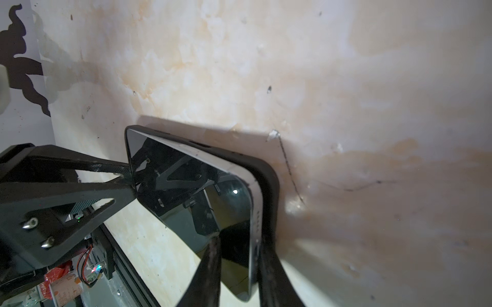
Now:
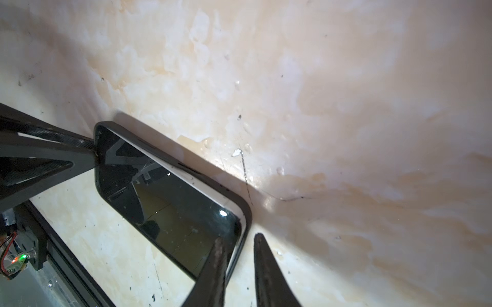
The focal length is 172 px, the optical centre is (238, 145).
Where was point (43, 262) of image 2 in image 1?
[112, 272]
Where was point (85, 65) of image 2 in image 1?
[120, 84]
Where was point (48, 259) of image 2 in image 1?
[115, 270]
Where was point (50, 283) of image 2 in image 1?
[118, 292]
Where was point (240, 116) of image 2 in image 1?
[270, 87]
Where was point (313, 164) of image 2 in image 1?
[390, 127]
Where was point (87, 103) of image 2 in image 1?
[126, 119]
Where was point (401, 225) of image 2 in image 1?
out of view
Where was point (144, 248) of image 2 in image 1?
[188, 260]
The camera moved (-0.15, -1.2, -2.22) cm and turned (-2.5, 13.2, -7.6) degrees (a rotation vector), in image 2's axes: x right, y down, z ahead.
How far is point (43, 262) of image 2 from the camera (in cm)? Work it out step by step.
Same point in image 1: (112, 272)
Lens distortion: small, but non-square pixels can throw off triangulation
Estimated depth ≈ 26.6 cm
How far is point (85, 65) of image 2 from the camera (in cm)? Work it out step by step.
Same point in image 1: (120, 84)
Lens distortion: small
Without the rotation = (120, 84) rotated by (2.5, -13.2, 7.6) degrees = (59, 39)
Disparity in x = 59 − 85 = -26 px
Pixels from centre = 59 − 238 = -179 px
Depth = (focal length × move right − pixels from centre × move ahead) / disparity = (172 × (-0.15) − (-179) × (-2.22)) / (-26) = (-25.8 − 397.38) / (-26) = -423.18 / (-26) = 16.3 cm
